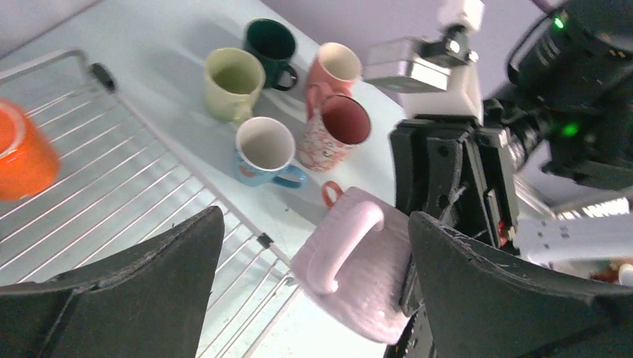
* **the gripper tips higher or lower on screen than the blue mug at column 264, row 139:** Lower.
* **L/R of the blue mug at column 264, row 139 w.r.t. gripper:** Left.
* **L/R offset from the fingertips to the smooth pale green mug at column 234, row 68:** 13.2cm to the left.
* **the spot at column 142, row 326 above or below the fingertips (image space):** Below.
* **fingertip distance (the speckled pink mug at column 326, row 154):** 36.6cm.
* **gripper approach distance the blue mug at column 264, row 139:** 27.8cm.
